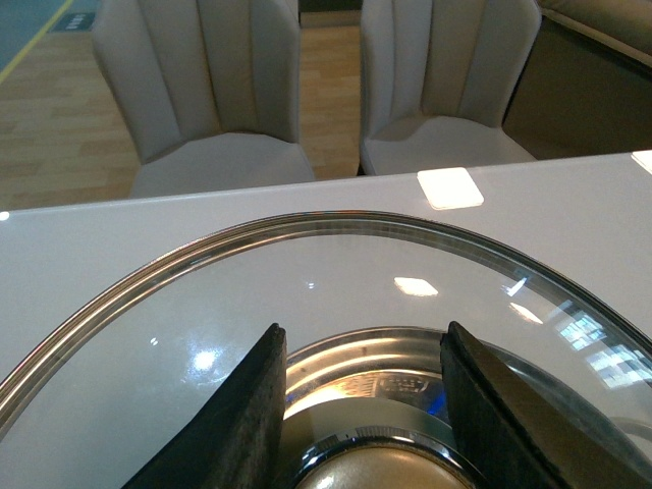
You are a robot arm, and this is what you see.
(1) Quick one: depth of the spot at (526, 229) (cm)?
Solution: 50.5 centimetres
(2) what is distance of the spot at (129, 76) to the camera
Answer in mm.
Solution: 974 millimetres
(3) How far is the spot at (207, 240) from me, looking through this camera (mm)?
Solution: 170 millimetres
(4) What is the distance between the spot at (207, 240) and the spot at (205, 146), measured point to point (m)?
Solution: 1.066 metres
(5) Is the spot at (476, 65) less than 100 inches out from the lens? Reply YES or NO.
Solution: YES
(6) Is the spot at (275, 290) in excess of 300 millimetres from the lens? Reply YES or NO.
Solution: NO
